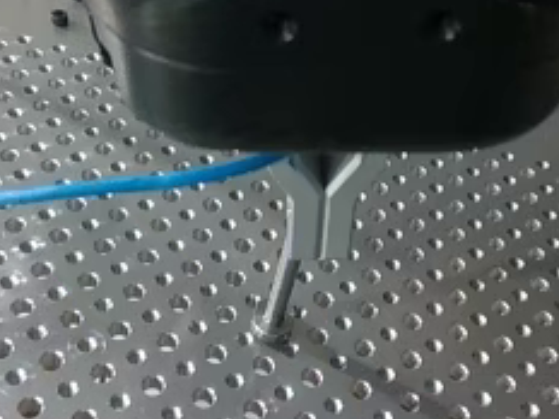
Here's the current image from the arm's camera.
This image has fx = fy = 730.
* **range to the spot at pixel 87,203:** 13 in.
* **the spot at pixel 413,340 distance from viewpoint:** 13 in.
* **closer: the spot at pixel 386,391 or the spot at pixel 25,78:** The spot at pixel 386,391.
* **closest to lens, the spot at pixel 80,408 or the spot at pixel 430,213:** The spot at pixel 80,408.
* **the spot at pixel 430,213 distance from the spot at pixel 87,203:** 7 in.
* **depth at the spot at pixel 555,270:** 14 in.
